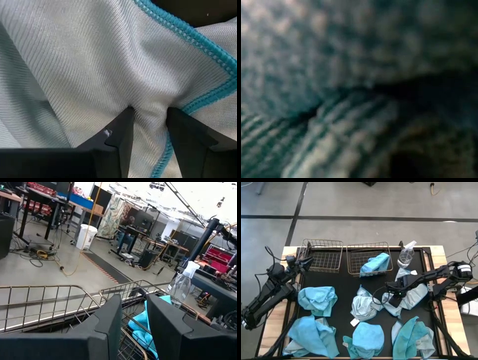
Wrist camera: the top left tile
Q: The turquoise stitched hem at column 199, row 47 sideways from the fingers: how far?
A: right 0.024 m
